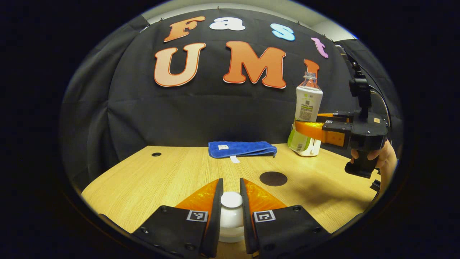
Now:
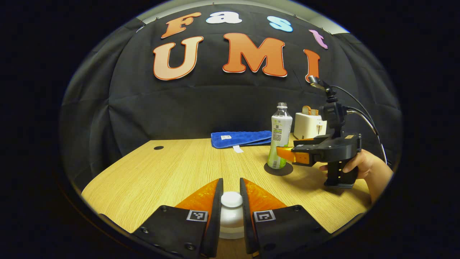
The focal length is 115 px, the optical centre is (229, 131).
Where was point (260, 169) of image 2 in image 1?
[255, 179]
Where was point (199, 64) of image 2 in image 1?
[200, 73]
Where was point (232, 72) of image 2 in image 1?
[232, 82]
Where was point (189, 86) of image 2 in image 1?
[189, 94]
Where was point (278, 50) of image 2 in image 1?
[279, 61]
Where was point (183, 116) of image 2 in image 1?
[182, 123]
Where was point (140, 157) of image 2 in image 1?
[138, 163]
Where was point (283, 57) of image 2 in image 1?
[283, 67]
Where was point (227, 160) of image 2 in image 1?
[224, 170]
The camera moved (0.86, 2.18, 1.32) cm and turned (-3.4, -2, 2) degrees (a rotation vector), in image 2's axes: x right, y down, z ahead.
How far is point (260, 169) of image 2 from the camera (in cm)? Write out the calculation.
Same point in image 1: (255, 179)
Lens distortion: too large to triangulate
Estimated depth ≈ 33.3 cm
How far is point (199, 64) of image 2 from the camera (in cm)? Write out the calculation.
Same point in image 1: (200, 73)
Lens distortion: too large to triangulate
Estimated depth ≈ 50.3 cm
